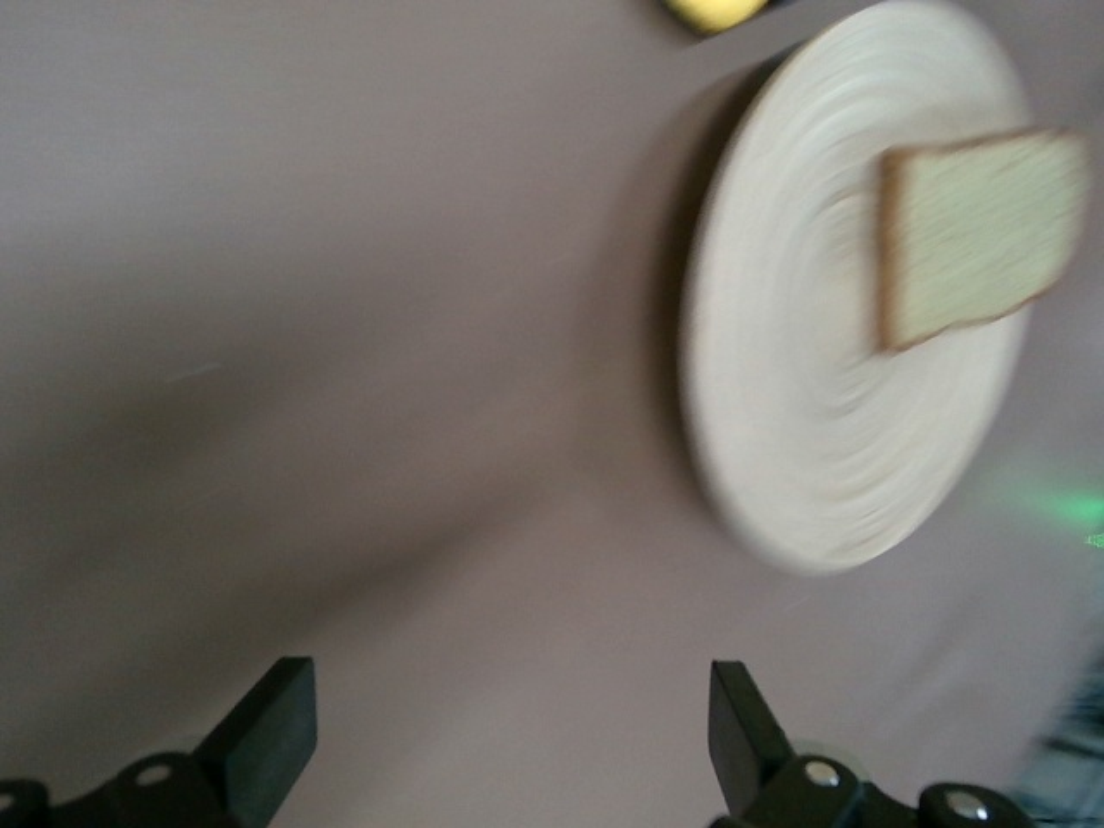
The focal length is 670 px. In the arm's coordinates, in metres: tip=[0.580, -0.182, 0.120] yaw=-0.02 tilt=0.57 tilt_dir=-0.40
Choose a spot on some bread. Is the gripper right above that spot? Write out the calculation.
Bread: pixel (978, 216)
Going straight down, the gripper lands at: (374, 509)
Error right in the picture ≈ 0.355 m
Error up in the picture ≈ 0.104 m
Picture right, in the arm's axes = (cos(yaw), sin(yaw)) = (cos(-0.02), sin(-0.02)) = (1.000, -0.020)
Picture up, in the arm's axes = (-sin(yaw), cos(yaw)) = (0.020, 1.000)
Move = error right × picture right + error up × picture up = 0.355 × (1.000, -0.020) + 0.104 × (0.020, 1.000) = (0.357, 0.097) m
New position = tip + move = (0.580, -0.182) + (0.357, 0.097) = (0.937, -0.085) m
Distance to move = √(0.357² + 0.097²) = 0.370 m
Lined up (within 0.02 m)? 0.370 ≥ 0.02, so no
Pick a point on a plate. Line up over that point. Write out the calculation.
Plate: pixel (830, 440)
Going straight down, the gripper lands at: (374, 509)
Error right in the picture ≈ 0.260 m
Error up in the picture ≈ -0.018 m (measured parallel to the ground, though from here the point appears above the landing spot)
Picture right, in the arm's axes = (cos(yaw), sin(yaw)) = (cos(-0.02), sin(-0.02)) = (1.000, -0.020)
Picture up, in the arm's axes = (-sin(yaw), cos(yaw)) = (0.020, 1.000)
Move = error right × picture right + error up × picture up = 0.260 × (1.000, -0.020) + (-0.018) × (0.020, 1.000) = (0.260, -0.023) m
New position = tip + move = (0.580, -0.182) + (0.260, -0.023) = (0.840, -0.205) m
Distance to move = √(0.260² + (-0.023)²) = 0.261 m
Already lined up (within 0.02 m)? 0.261 ≥ 0.02, so no
